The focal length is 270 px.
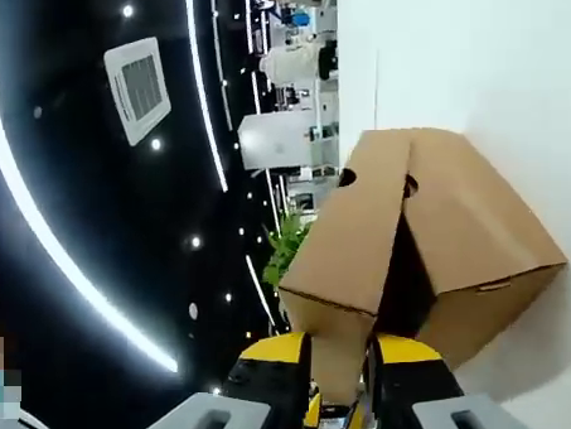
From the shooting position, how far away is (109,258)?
2070 millimetres

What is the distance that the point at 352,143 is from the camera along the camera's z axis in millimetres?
834

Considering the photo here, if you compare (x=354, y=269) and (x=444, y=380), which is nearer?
(x=444, y=380)

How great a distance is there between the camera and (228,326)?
434.2 cm

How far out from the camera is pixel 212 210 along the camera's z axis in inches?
168.52

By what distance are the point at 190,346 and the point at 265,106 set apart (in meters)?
5.461

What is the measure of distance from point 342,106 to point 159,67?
2522 mm

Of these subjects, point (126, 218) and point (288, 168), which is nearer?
point (126, 218)

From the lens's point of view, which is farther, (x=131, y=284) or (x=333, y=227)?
(x=131, y=284)

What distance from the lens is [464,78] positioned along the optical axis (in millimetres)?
169

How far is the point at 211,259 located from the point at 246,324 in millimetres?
1816

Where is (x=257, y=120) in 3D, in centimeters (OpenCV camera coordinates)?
(-69.7, -218.0, 593.9)

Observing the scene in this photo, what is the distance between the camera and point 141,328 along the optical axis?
2.355 m

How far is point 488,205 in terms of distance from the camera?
11.7cm

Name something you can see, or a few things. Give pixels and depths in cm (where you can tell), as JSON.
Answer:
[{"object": "white table", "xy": [536, 47]}, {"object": "vent", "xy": [139, 85], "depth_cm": 210.6}]

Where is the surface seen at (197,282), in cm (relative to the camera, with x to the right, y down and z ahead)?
(-130.9, 96.3, 364.7)

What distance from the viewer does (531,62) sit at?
0.086m

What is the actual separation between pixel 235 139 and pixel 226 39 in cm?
234.2
